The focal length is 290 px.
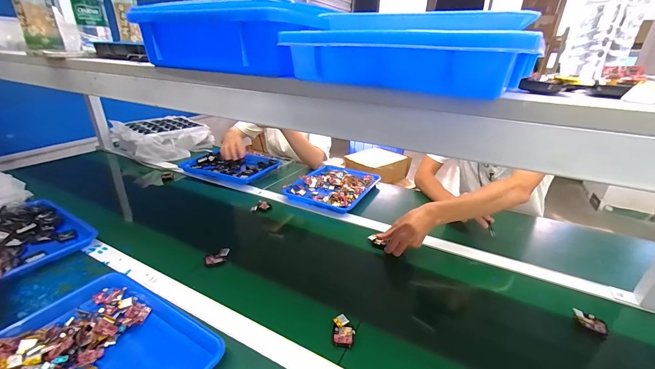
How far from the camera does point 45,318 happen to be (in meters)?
0.498

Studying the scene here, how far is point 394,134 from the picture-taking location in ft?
0.904

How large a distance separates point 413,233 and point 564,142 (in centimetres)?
46.2

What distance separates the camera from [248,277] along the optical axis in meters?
0.655

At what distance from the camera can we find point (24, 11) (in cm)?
58.1

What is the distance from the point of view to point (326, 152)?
1232mm

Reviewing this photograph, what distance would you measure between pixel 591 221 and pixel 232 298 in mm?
2548

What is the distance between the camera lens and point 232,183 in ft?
3.319

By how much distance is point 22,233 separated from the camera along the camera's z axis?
697 millimetres

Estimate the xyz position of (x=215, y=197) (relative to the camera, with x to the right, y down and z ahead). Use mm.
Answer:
(-724, 87, 1890)

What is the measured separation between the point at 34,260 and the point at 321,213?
661 millimetres

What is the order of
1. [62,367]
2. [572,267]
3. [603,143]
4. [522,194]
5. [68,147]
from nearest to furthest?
[603,143] < [62,367] < [522,194] < [68,147] < [572,267]

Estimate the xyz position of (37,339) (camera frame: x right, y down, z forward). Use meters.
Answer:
(-0.437, 0.234, 0.441)

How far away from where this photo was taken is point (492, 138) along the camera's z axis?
0.238 meters

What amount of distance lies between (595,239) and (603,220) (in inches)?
16.33

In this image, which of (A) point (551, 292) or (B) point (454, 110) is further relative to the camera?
(A) point (551, 292)

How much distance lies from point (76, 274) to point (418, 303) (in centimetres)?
104.3

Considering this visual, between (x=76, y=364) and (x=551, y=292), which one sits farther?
(x=551, y=292)

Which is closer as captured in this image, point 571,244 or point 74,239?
point 74,239

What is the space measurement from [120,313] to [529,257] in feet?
7.752

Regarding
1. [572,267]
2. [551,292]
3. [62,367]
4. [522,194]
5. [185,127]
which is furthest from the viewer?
[572,267]

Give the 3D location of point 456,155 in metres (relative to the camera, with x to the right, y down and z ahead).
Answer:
(0.113, -0.025, 0.252)

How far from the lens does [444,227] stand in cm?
86.1
